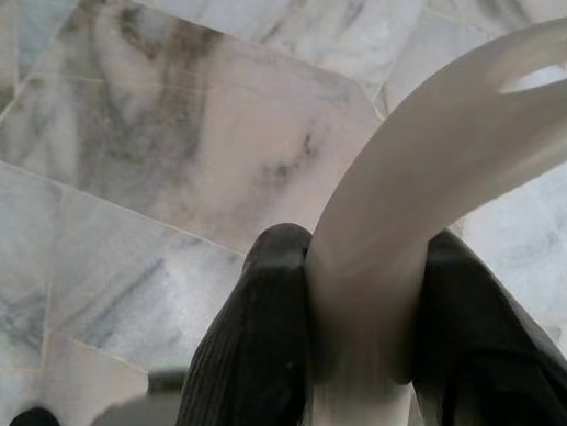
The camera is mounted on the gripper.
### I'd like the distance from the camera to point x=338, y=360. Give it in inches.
Approximately 2.9 inches

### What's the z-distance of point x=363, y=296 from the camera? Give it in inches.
Approximately 2.6 inches

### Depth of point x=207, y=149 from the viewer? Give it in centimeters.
Approximately 67.5 centimeters

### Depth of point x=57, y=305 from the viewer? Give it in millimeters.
Approximately 638 millimeters

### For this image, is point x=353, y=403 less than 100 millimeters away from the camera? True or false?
True

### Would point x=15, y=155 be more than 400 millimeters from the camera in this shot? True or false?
True

